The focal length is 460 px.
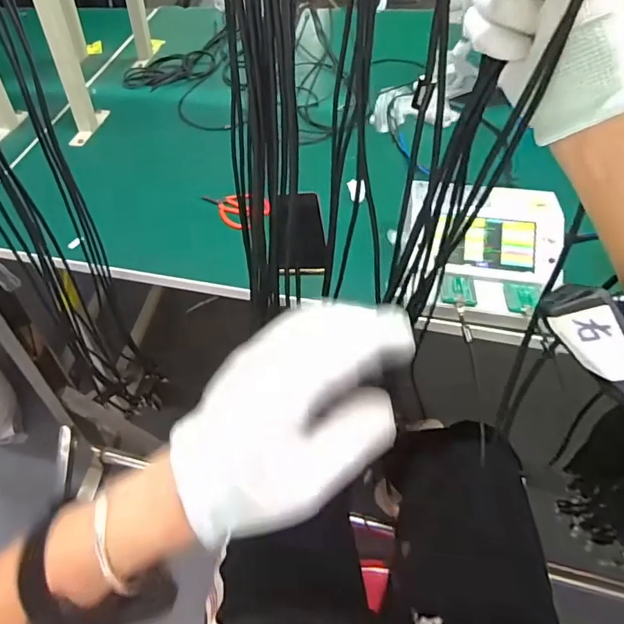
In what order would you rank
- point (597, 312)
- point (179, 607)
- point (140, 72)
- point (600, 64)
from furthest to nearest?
point (140, 72), point (179, 607), point (597, 312), point (600, 64)

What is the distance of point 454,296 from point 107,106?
72.3 centimetres

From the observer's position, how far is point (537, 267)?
24.06 inches

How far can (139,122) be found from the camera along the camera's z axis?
841 mm

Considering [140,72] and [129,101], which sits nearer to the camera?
[129,101]

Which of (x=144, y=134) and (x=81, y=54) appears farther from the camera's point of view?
(x=81, y=54)

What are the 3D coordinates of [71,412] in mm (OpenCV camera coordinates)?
(-462, 188, 851)

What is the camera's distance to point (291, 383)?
0.25 m

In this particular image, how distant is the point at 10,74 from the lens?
777 millimetres

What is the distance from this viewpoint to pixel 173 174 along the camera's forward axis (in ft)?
3.01

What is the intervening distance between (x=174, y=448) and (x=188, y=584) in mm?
498

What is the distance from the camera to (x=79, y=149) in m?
0.78

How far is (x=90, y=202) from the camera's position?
0.84 meters

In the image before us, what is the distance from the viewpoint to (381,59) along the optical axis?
87.8 cm

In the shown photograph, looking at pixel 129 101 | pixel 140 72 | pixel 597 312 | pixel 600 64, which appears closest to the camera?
pixel 600 64

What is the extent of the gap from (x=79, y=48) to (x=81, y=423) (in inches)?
34.14

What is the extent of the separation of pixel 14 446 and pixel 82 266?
3.285ft

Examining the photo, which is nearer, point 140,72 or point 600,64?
point 600,64

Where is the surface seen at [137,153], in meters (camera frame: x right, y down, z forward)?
(-0.361, -0.329, 0.860)

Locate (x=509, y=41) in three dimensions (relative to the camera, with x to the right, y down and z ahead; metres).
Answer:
(0.108, -0.153, 0.261)

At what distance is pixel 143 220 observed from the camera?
3.025ft

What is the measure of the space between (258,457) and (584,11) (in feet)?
0.86
